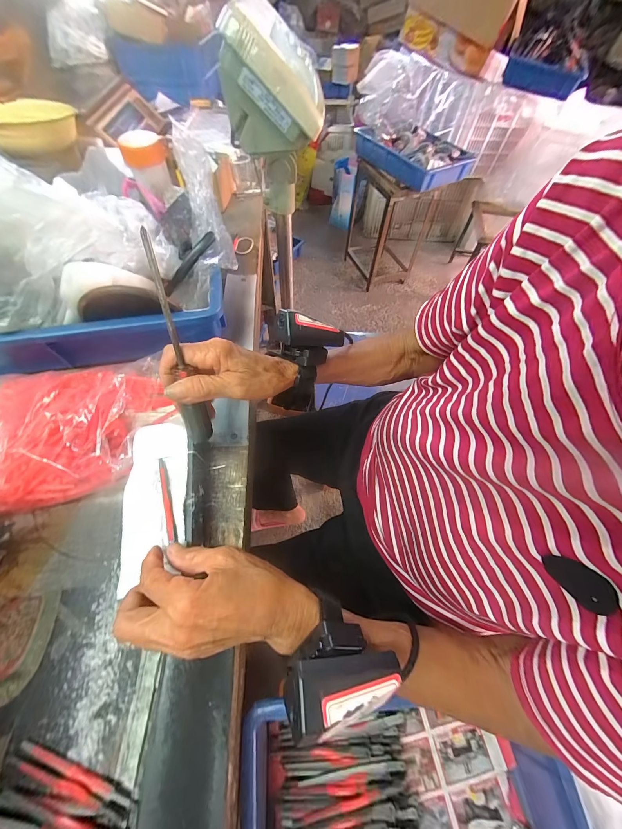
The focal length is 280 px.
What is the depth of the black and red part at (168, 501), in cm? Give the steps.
Endpoints: (162, 459), (173, 543)
Real span: about 8.0 cm
Span in the image = sqrt((173 - 162)^2 + (543 - 459)^2) = 85 px
Depth = focal length * real span / span in the image = 280 * 8.0 / 85 = 26.4 cm
